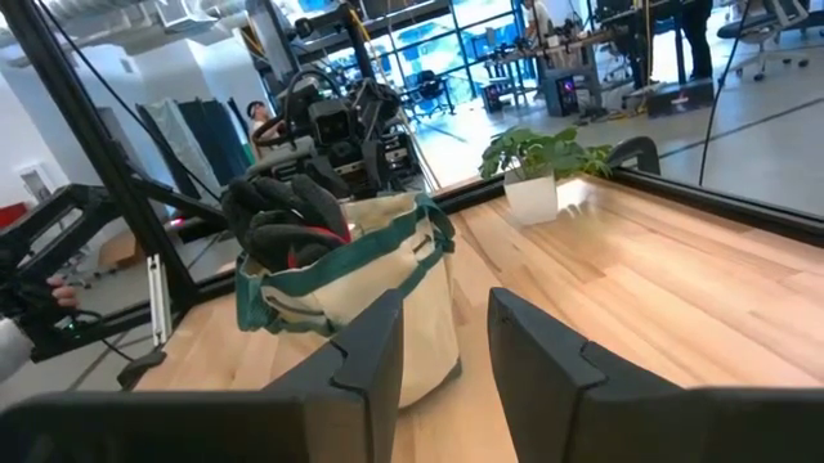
Tell me if the tool tip is pointed at the bag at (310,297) with no more than 0.05 metres of miss.
=> No
How far does the camera sit from the bag, in meters? Answer in a sentence.
=> It's 0.294 metres away.
